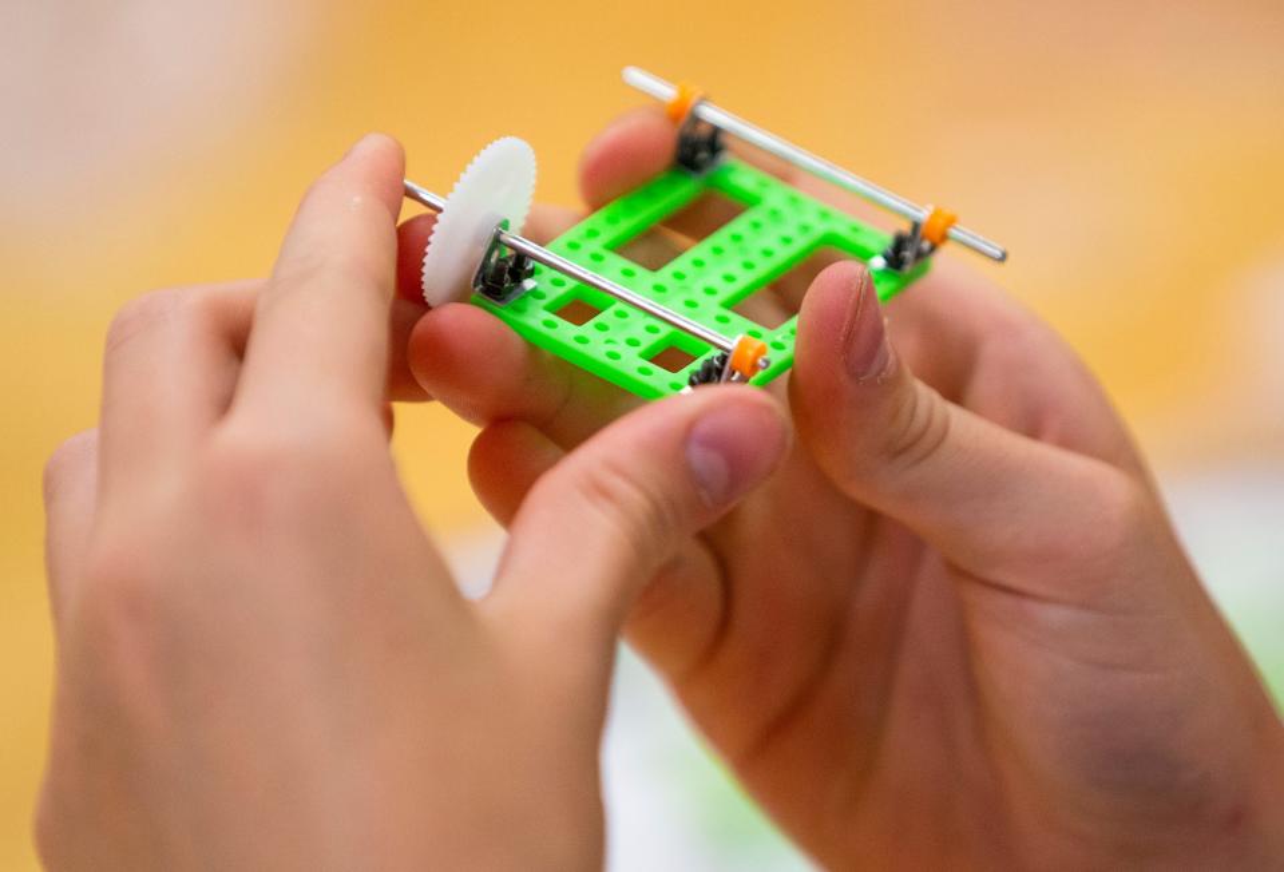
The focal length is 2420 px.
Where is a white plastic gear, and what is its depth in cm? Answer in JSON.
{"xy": [478, 217], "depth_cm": 36.9}
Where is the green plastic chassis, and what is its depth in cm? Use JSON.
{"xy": [685, 276], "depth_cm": 39.4}
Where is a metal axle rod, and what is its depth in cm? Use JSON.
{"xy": [808, 161], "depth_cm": 42.4}
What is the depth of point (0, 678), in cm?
55.6
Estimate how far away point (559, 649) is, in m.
0.317
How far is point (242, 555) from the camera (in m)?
0.308
